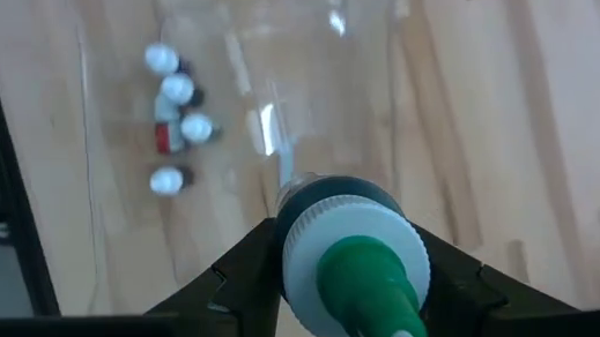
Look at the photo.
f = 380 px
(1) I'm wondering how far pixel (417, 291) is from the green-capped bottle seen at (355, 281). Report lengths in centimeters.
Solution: roughly 2 cm
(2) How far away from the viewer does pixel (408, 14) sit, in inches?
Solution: Estimated at 11 in.
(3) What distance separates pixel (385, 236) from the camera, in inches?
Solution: Close to 3 in.
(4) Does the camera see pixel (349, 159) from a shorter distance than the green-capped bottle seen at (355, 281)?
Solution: No
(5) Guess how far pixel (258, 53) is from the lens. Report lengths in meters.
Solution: That's 0.28 m.
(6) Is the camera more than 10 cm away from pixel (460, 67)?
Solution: Yes
